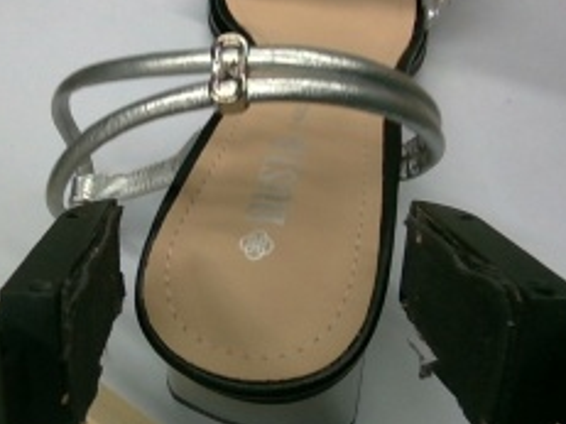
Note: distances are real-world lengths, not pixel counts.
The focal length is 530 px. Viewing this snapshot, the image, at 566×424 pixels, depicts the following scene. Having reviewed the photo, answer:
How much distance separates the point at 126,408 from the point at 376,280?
0.083 metres

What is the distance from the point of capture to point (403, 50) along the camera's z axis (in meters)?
0.189

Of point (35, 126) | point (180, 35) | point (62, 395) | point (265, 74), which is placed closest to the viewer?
point (62, 395)

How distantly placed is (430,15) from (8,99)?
16.8 centimetres

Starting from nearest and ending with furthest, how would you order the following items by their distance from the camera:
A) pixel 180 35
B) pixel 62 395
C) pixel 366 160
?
pixel 62 395, pixel 366 160, pixel 180 35

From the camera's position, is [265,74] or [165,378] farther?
[165,378]

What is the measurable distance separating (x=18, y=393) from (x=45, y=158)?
0.143 metres

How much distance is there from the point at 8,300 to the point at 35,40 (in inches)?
7.76

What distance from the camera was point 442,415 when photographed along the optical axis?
14.4cm

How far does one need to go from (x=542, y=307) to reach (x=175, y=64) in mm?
77

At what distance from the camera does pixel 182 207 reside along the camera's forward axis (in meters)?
0.120

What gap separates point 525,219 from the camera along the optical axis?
0.173m

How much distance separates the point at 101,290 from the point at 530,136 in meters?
0.159

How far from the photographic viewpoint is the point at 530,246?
0.552 feet

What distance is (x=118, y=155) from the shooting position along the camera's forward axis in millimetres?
190

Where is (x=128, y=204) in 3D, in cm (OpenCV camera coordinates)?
(-5.3, -0.3, 17.8)

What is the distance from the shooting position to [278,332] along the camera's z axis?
10.3cm

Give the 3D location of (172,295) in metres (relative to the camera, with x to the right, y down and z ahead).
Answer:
(-0.023, 0.017, 0.107)

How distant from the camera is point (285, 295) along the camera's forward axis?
4.23 inches

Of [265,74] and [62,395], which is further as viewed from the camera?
[265,74]

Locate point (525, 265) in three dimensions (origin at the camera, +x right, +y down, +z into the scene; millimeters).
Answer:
(33, 7, 79)

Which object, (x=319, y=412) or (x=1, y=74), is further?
(x=1, y=74)

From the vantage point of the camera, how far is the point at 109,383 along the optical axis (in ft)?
0.483
